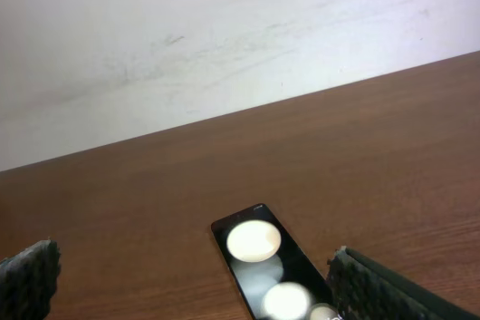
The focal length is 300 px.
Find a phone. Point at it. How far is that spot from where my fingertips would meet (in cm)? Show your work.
Where the fingertips would meet: at (197, 261), depth ≈ 9.5 cm
Phone: at (285, 291), depth ≈ 25.8 cm
Ahead = object depth - fingertip depth = 25.8 - 9.5 = 16.3 cm
Right of the fingertips ≈ 7.6 cm
Down from the fingertips ≈ 8.4 cm
Straight-line distance = sqrt(ahead^2 + right^2 + down^2) = sqrt(16.3^2 + 7.6^2 + 8.4^2) = 19.8 cm
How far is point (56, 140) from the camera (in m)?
0.66
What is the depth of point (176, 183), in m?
0.46
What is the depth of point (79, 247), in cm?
39.0
